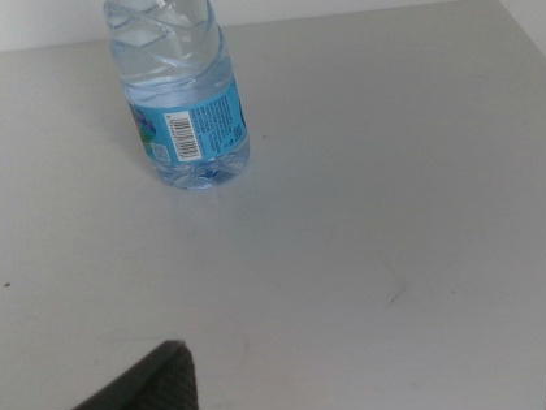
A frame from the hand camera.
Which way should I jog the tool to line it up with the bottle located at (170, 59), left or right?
I'm going with left.
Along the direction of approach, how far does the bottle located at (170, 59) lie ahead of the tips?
Something like 24.0 centimeters.
